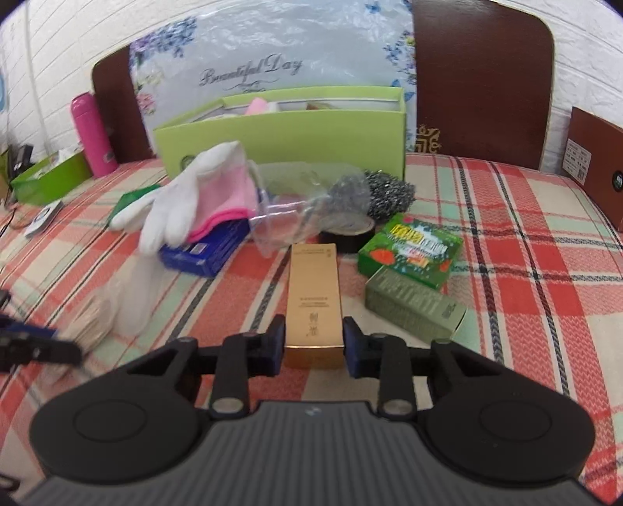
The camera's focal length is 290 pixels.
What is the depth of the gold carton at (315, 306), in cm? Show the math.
Actual span ≈ 2.7 cm
Endpoints: (286, 306), (341, 306)
Span in pixels = 341 − 286 = 55 px
Depth = focal length × actual span / span in pixels = 290 × 2.7 / 55 = 14.2 cm
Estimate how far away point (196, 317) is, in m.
0.185
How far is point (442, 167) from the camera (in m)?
0.322
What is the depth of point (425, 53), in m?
0.292
